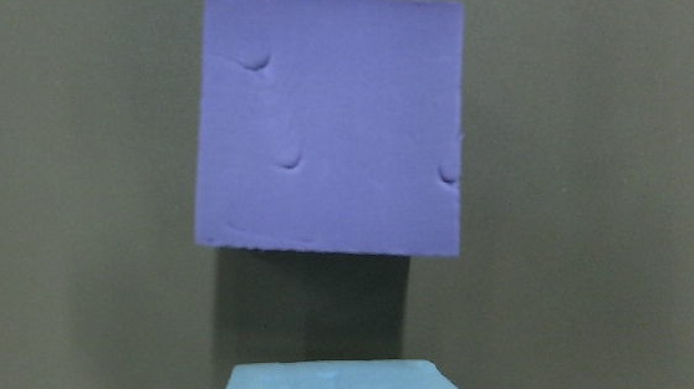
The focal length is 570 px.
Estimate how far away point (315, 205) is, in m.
0.131
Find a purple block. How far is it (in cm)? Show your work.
Location: (330, 134)
Edge pixels: (202, 119), (459, 129)
Apparent size = √((459 − 202)² + (129 − 119)²) = 257 px
Actual size ≈ 5.9 cm
Distance = focal length × actual size / apparent size = 570 × 5.9 / 257 = 13.1 cm
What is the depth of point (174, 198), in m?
0.192
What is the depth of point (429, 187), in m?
0.130
